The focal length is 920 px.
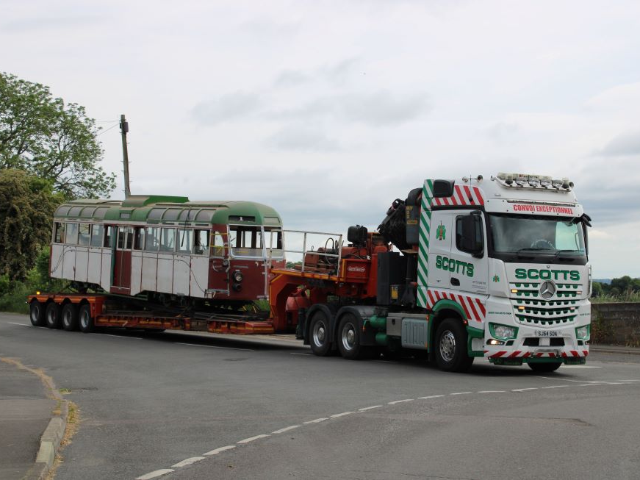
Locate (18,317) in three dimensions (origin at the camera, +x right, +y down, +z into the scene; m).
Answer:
(-13.09, 3.38, 39.73)

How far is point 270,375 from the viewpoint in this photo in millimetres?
17213

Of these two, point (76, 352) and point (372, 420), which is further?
point (76, 352)

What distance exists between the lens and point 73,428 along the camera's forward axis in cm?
1142

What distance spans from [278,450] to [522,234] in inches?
352

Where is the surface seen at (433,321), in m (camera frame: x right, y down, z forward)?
(2.26, 1.63, 18.39)

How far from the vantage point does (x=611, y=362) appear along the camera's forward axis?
2149 centimetres

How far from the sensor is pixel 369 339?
65.6ft

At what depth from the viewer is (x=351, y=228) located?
2090 cm

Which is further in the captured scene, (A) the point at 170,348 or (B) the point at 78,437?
(A) the point at 170,348

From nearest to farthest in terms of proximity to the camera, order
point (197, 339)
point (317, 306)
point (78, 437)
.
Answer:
point (78, 437)
point (317, 306)
point (197, 339)

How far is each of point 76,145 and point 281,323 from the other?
143 feet

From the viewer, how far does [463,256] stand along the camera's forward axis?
17.5 meters

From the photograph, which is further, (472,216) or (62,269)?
(62,269)

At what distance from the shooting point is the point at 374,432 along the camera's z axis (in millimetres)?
10621

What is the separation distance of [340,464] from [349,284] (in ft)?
40.4

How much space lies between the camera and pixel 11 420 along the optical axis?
1121 cm

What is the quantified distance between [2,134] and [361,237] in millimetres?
45729

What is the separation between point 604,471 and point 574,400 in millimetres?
5242

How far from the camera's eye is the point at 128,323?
91.1 ft

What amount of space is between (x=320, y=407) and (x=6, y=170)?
4137 centimetres

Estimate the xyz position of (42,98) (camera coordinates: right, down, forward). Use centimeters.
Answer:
(-1869, -949, 6170)

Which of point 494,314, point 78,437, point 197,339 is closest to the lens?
point 78,437
